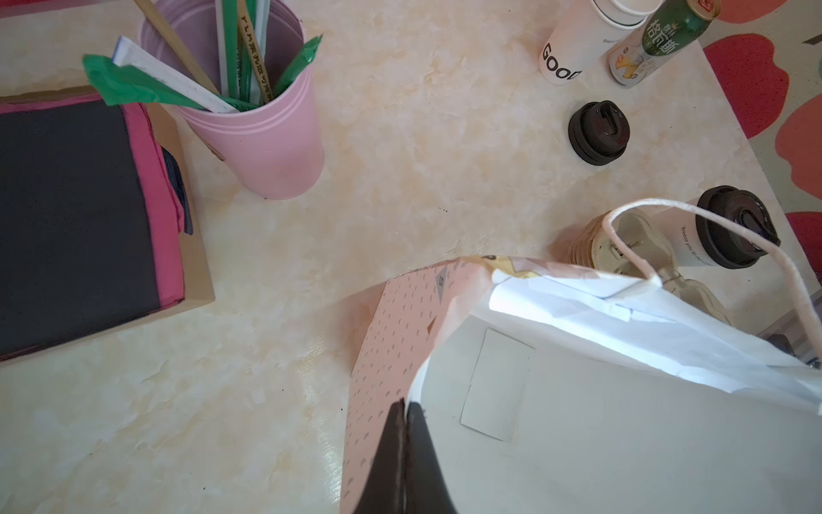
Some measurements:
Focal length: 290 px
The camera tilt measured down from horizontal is 75 deg.
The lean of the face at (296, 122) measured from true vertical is 2 deg.
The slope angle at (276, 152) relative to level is 89 deg.
